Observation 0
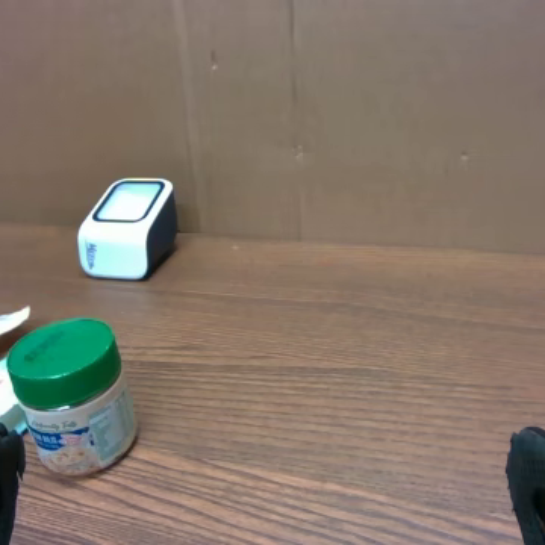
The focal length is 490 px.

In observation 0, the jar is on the left.
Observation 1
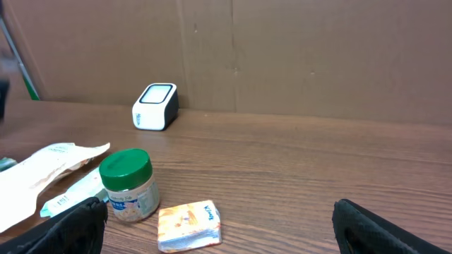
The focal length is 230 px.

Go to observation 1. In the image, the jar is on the left.
